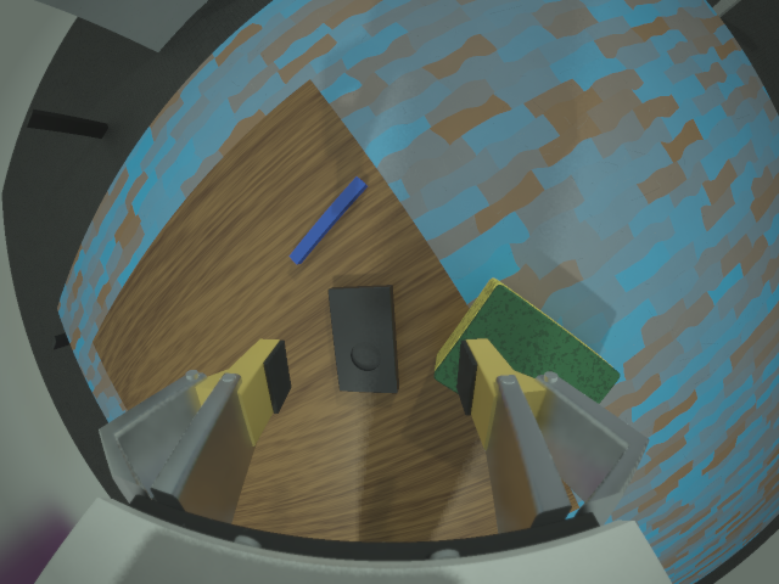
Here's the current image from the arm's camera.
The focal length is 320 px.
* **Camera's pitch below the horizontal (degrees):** 75 deg
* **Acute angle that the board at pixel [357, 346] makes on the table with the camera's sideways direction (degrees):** 86 deg
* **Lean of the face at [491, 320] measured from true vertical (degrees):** 90 deg
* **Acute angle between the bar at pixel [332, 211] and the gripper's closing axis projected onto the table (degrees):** 46 deg
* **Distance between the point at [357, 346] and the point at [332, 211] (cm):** 9 centimetres
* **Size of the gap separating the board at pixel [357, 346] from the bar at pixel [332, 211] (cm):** 3 centimetres
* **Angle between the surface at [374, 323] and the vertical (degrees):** 90 deg
